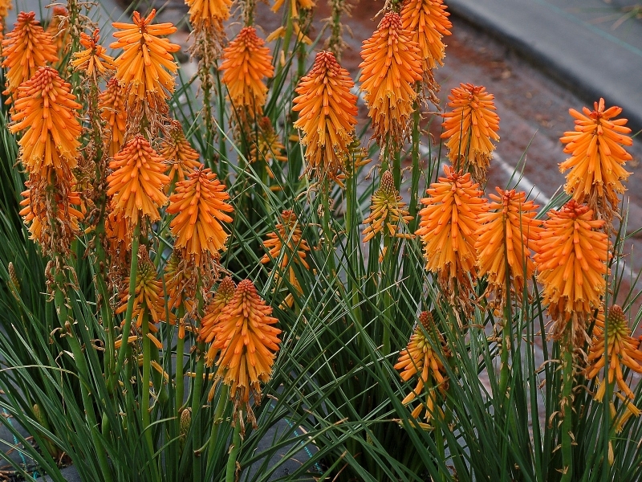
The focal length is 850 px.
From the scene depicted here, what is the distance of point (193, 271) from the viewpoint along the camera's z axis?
7.37 ft

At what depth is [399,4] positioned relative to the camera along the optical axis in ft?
9.35

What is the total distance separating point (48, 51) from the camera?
104 inches

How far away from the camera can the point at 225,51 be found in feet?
12.6

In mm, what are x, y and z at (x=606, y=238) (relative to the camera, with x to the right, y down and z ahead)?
(675, -7, 2008)

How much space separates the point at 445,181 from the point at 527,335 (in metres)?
0.47

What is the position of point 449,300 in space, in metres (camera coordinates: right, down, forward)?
(0.35, 0.16, 2.30)

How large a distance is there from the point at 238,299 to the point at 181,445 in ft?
2.71

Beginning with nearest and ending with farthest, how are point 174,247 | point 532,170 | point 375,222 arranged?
1. point 174,247
2. point 375,222
3. point 532,170

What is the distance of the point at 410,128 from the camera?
2777mm

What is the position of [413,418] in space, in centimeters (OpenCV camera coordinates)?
(26, 51, 243)

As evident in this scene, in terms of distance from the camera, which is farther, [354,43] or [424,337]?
[354,43]

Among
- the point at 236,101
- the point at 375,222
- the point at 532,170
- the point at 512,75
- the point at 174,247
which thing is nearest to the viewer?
the point at 174,247

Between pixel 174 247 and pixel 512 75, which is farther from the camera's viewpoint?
pixel 512 75

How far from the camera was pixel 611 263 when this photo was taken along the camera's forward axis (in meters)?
2.23

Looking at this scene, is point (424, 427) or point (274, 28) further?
point (274, 28)

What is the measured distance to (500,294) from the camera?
2.23 m

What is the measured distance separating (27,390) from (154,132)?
131 cm

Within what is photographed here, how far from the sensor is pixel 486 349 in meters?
2.49

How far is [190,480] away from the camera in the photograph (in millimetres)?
2727

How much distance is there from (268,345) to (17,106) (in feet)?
2.93

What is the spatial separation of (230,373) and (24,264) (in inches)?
56.2

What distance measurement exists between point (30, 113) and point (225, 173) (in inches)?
78.0
